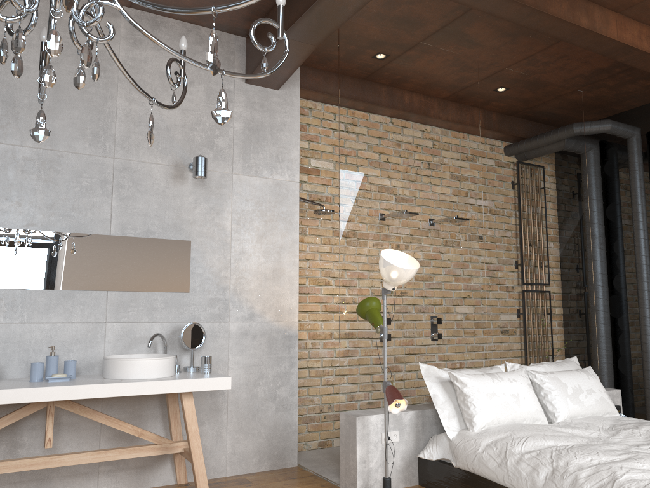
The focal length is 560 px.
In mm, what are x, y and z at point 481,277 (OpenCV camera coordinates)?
(1290, 280, 4640)

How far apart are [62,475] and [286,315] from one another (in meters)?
1.85

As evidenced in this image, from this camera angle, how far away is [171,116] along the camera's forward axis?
4.14 m

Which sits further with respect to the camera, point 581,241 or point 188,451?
point 581,241

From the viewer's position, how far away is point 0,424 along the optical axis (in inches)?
125

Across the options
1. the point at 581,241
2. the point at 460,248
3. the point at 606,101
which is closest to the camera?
the point at 460,248

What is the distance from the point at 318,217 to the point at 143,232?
5.65ft

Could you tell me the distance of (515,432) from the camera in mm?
3506

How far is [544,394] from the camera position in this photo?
4124 millimetres

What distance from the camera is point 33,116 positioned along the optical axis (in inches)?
145

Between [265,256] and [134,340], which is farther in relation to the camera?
[265,256]

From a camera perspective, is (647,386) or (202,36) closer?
(202,36)

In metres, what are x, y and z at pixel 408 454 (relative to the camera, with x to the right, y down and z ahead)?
(0.57, 1.44, 3.84)

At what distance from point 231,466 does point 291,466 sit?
1.61ft

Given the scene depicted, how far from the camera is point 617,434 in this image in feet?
11.9

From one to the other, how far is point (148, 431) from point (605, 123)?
499 cm

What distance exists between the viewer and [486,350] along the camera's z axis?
15.0 feet

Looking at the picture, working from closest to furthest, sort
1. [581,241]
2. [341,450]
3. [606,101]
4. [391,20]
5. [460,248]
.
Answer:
[341,450] → [391,20] → [460,248] → [581,241] → [606,101]

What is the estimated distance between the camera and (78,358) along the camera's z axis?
3658 millimetres

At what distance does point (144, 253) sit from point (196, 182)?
661mm

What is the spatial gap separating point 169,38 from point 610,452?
13.1ft

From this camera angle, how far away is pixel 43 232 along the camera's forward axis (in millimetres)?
3632

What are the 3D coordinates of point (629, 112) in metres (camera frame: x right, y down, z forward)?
(3.30, -1.42, 6.10)
